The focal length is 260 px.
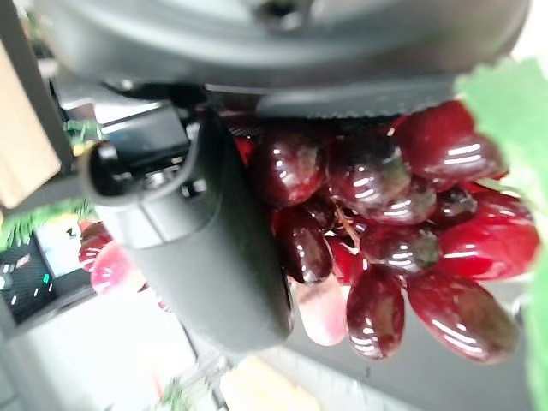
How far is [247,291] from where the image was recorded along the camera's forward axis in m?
0.072

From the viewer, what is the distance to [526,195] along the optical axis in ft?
0.249

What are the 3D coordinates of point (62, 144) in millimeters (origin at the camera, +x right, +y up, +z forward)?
(-192, 63, 234)

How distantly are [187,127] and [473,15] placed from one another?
5.5 cm

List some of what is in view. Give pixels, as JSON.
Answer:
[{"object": "red grapes", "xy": [385, 249]}, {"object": "green leaf", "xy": [514, 154]}]

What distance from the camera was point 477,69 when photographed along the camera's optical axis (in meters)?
0.050

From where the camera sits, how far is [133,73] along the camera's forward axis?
4.7 cm

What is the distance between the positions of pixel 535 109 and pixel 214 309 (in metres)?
0.098

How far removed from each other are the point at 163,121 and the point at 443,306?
93 millimetres

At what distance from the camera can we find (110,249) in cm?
14.2

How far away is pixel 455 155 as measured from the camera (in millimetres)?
71

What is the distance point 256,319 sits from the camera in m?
0.078

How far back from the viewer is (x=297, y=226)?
8.5 cm

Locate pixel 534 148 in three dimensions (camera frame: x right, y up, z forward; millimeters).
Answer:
(67, 17, 66)

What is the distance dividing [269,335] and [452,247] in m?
0.072

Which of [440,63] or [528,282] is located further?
[528,282]

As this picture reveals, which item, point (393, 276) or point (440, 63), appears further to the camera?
point (393, 276)
